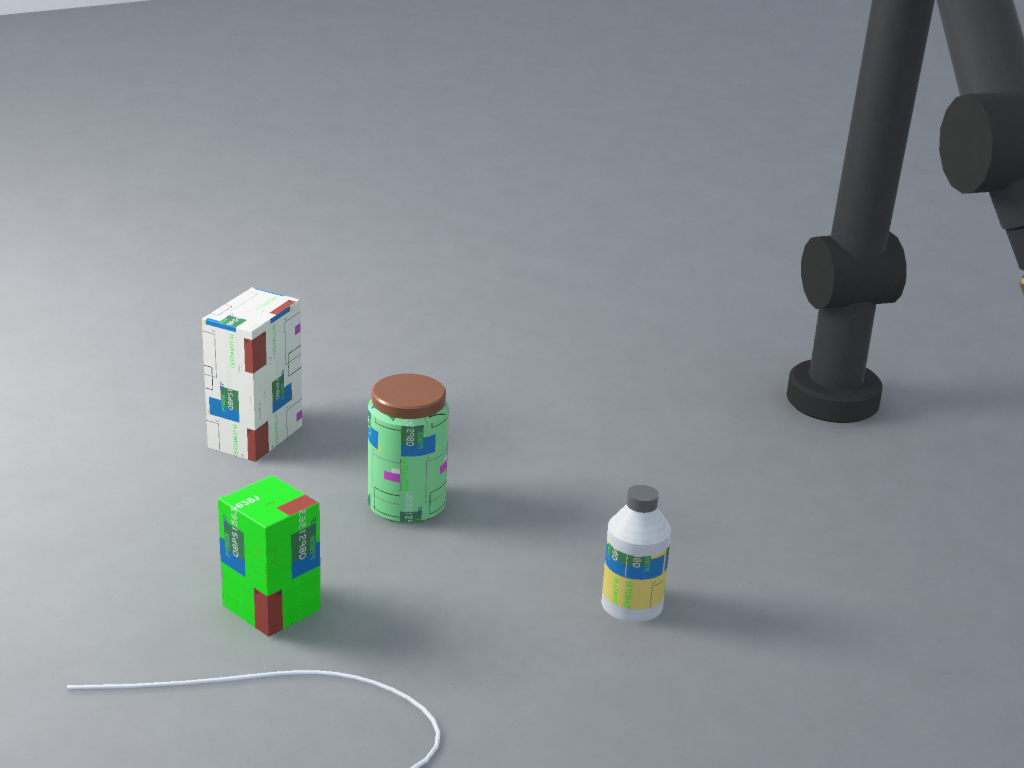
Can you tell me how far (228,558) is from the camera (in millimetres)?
1531

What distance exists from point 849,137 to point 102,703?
1.022 metres

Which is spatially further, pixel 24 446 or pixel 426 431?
pixel 24 446

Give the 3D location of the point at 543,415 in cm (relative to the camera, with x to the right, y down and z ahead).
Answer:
(3.8, 3.8, 194.2)

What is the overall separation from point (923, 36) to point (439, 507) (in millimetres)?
734

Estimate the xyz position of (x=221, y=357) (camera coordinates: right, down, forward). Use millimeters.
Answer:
(-320, -29, 1771)

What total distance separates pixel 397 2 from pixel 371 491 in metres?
2.169

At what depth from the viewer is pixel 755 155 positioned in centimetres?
282.4

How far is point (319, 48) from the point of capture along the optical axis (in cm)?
329.0

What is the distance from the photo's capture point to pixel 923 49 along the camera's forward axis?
1.767 meters

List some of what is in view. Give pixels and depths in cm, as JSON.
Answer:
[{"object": "box", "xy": [252, 373], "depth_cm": 176.0}]

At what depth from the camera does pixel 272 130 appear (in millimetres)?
2824

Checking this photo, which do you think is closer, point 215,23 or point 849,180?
point 849,180

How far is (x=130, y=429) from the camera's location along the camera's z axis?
1.865m

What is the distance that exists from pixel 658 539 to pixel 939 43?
234.2cm

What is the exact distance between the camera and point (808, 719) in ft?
4.772

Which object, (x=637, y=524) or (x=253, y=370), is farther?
(x=253, y=370)

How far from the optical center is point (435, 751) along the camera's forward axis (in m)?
1.392
